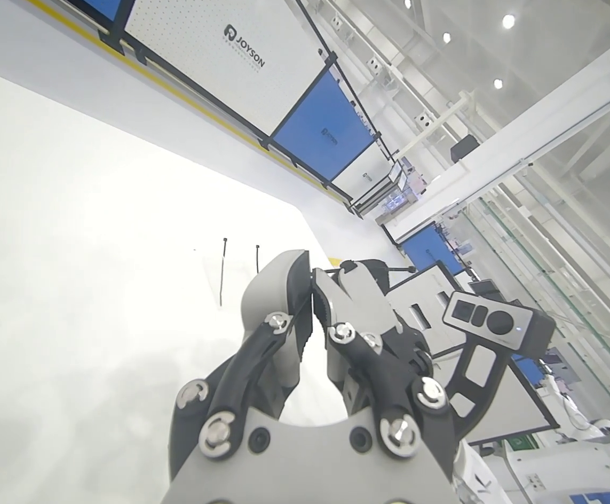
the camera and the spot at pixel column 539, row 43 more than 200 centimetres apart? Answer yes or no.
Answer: yes
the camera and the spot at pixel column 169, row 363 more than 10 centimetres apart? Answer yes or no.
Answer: yes
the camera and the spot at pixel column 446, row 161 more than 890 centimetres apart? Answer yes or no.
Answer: no
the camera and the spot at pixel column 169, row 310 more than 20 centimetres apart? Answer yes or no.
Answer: yes
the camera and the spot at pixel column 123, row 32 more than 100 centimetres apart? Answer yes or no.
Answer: yes
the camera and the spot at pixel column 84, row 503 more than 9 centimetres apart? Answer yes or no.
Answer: yes
